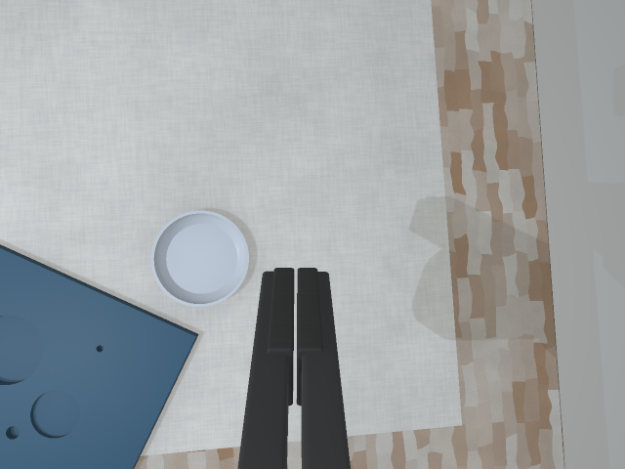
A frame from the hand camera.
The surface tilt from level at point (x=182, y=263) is 0°.
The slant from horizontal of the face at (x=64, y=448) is 0°.
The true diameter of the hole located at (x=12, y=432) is 8 millimetres.
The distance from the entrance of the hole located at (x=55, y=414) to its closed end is 3 millimetres.
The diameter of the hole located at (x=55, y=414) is 30 millimetres.
